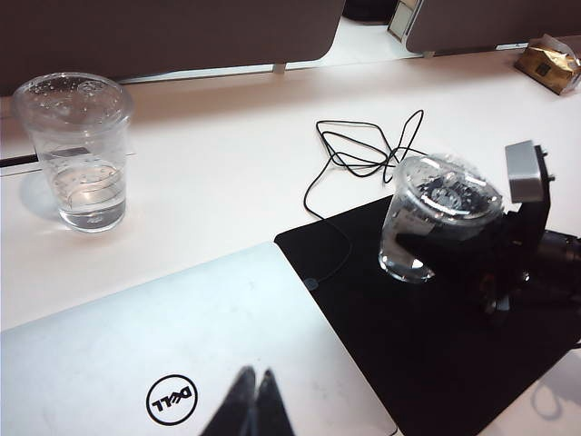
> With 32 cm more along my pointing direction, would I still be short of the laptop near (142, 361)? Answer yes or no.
No.
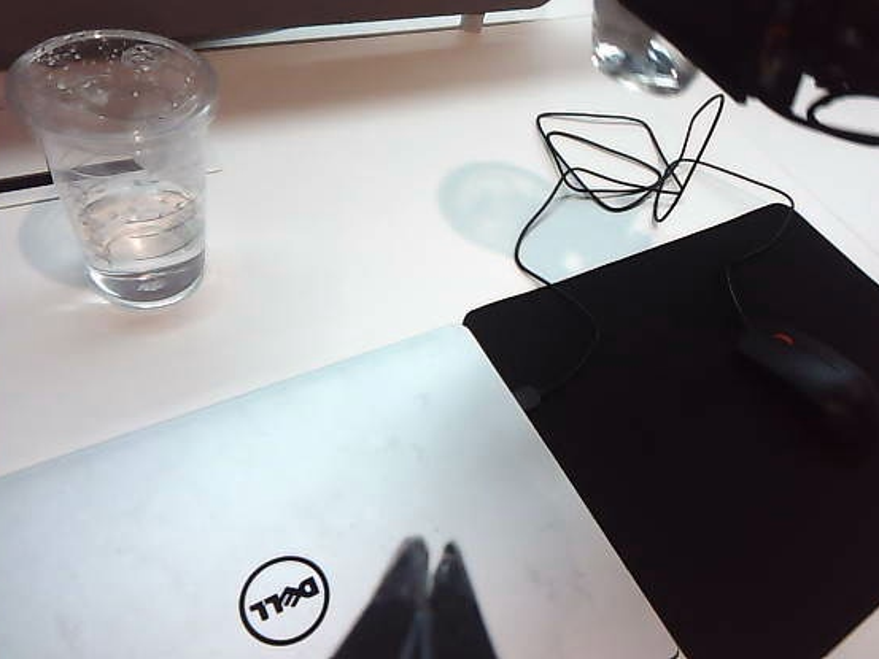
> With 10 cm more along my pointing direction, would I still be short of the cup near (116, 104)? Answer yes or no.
Yes.
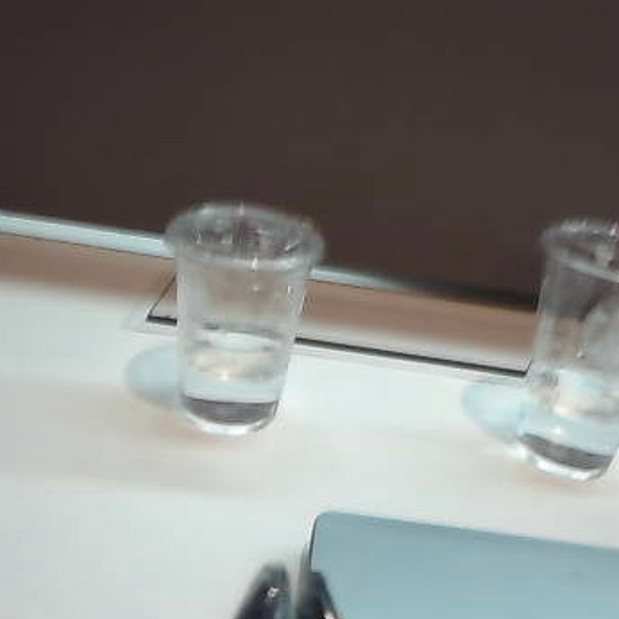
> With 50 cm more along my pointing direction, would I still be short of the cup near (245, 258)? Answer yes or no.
No.
